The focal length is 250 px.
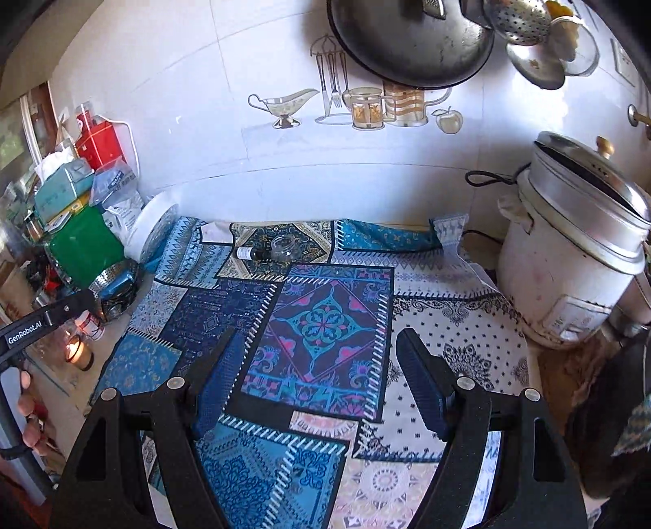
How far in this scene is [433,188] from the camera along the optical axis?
39.1 cm

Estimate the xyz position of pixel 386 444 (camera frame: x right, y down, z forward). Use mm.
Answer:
(80, 204, 234)

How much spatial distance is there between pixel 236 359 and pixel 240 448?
25.0 cm

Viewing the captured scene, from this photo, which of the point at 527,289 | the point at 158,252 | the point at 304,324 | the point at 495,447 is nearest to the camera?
the point at 495,447

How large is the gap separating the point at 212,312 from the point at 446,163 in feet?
1.602

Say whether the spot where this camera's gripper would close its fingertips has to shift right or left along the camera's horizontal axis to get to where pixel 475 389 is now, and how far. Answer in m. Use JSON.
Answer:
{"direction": "right", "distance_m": 0.052}

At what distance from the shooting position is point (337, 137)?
0.379 meters

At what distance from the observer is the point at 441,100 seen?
11.24 inches

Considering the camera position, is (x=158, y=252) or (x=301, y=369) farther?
(x=158, y=252)

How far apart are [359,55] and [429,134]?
16.8cm

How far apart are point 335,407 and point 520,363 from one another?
0.902 feet

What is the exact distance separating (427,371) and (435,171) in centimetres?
38.9

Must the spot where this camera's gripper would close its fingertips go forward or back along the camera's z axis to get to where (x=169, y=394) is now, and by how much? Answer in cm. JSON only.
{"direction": "back", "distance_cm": 6.6}

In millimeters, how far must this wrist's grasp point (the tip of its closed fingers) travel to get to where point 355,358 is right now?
222

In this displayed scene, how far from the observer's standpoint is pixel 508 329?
0.295m

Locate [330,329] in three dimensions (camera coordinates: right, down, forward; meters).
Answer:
(0.018, 0.090, 0.369)

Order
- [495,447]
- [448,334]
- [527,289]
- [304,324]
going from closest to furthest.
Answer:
[495,447]
[527,289]
[448,334]
[304,324]

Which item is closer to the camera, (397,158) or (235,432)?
(235,432)

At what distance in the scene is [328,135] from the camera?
380 mm

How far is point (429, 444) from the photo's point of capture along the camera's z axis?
0.221m

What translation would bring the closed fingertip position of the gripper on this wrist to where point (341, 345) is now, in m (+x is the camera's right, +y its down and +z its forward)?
(0.033, 0.071, 0.217)

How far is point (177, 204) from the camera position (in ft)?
1.781

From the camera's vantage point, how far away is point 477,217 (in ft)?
1.300

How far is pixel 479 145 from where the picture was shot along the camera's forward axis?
0.312 meters

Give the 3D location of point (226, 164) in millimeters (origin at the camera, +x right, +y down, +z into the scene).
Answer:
(-188, -217, 461)

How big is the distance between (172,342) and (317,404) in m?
0.285
